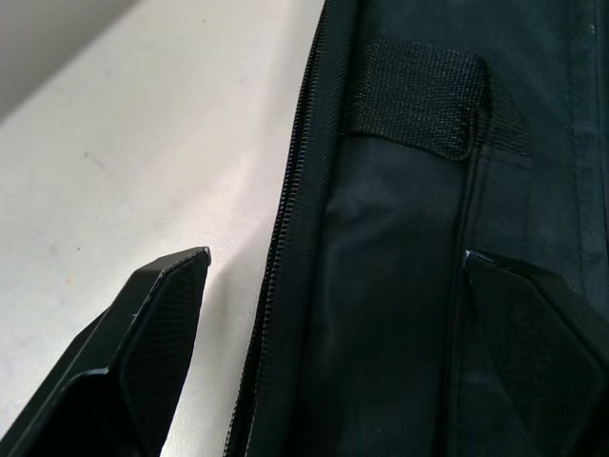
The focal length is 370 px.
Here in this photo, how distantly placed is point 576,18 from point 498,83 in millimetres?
41

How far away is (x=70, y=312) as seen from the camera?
0.111m

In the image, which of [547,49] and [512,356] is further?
[547,49]

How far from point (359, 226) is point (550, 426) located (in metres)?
0.060

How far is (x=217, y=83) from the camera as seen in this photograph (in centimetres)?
13.2

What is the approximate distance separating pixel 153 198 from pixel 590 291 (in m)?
0.133

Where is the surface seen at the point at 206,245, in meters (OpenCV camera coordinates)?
(-0.031, 0.006, 0.117)

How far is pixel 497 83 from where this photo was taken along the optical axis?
4.71 inches

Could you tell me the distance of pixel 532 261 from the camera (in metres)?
0.105

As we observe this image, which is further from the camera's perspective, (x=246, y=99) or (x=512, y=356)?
(x=246, y=99)

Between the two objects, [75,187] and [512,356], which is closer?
[512,356]

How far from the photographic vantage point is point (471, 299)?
0.098m

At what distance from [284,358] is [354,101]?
3.03 inches

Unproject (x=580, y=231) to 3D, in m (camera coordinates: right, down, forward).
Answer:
(0.080, 0.002, 0.108)

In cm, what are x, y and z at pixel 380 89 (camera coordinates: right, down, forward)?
(2.3, -4.2, 11.7)

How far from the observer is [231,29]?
135 mm

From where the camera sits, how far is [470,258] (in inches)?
3.74

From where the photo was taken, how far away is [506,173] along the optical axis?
0.366 feet

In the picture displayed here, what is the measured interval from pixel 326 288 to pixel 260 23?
99 millimetres

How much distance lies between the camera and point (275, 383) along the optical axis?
0.279ft

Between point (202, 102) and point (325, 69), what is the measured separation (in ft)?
0.157
